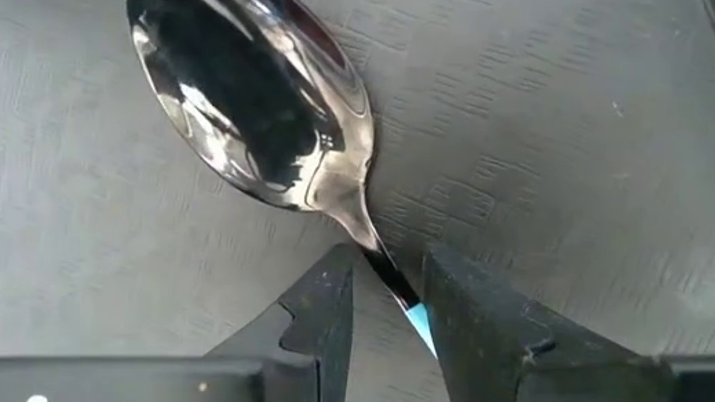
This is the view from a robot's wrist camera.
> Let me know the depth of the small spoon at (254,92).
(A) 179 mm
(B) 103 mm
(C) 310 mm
(B)
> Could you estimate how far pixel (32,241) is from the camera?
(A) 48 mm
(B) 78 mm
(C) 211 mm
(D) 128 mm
(D)
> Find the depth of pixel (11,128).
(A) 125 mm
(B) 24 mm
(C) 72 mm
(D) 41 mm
(A)
